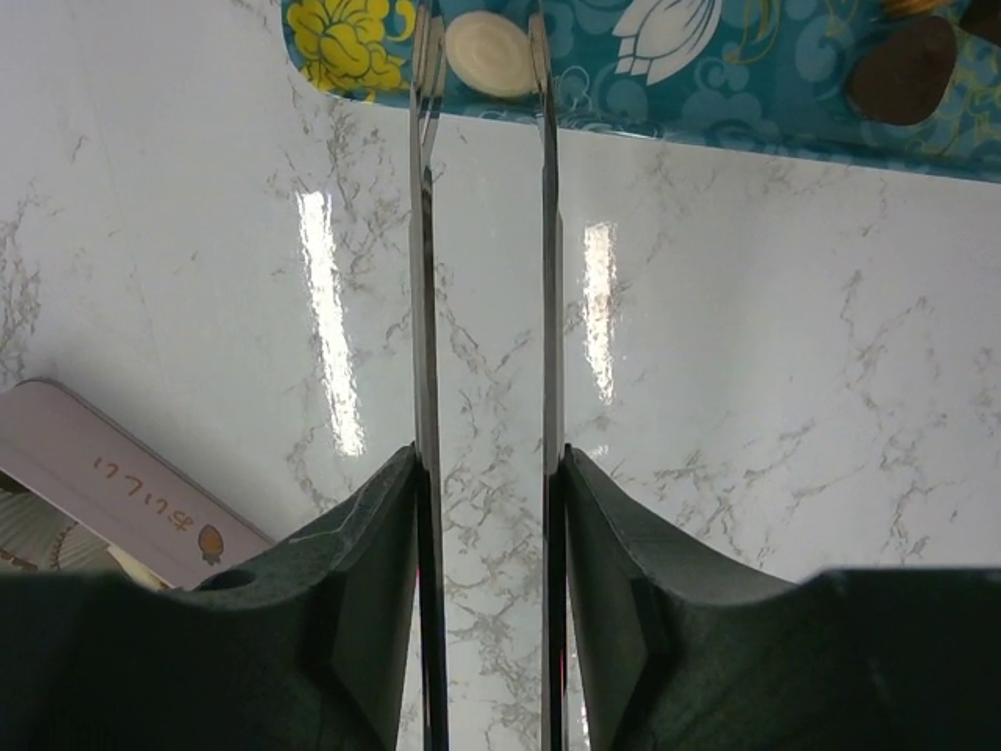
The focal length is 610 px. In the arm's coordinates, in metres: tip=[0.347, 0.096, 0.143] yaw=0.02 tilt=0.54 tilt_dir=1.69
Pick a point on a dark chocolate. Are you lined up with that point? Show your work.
Dark chocolate: pixel (898, 85)
Spot straight below the gripper: (509, 327)
Offset right in the picture: about 0.137 m
Offset up in the picture: about 0.094 m
Picture right, in the arm's axes = (cos(yaw), sin(yaw)) = (cos(0.02), sin(0.02)) = (1.000, 0.020)
Picture up, in the arm's axes = (-sin(yaw), cos(yaw)) = (-0.020, 1.000)
Move = offset right * picture right + offset up * picture up = 0.137 * (1.000, 0.020) + 0.094 * (-0.020, 1.000) = (0.135, 0.097) m
Goal = tip + move = (0.347, 0.096) + (0.135, 0.097) = (0.482, 0.193) m
Length of the move = sqrt(0.135^2 + 0.097^2) = 0.166 m
Lined up (within 0.02 m)? 0.166 >= 0.02, so no
